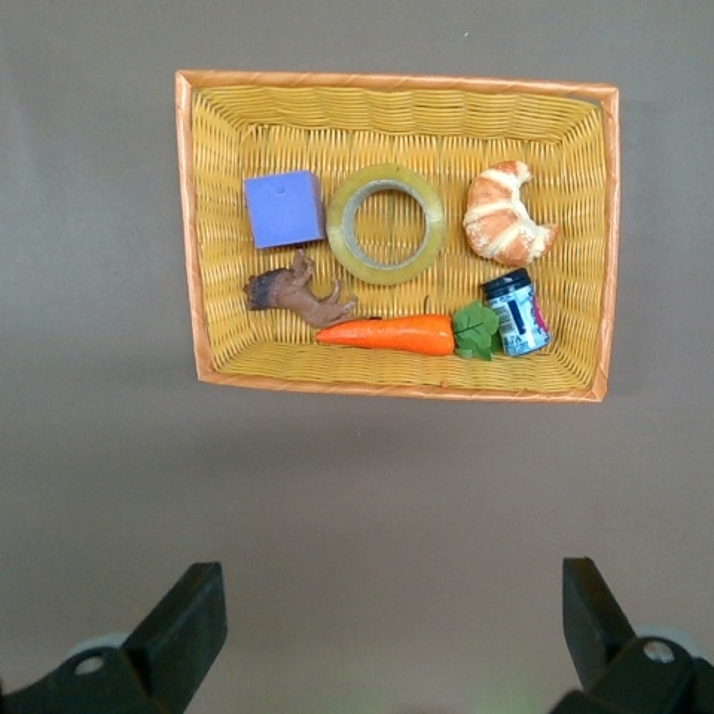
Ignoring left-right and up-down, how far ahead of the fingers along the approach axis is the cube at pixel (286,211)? About 385 millimetres.
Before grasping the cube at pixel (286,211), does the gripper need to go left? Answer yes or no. yes
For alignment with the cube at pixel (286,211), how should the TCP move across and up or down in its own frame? 120 millimetres left and 152 millimetres up.
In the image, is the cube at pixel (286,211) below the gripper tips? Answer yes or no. No.
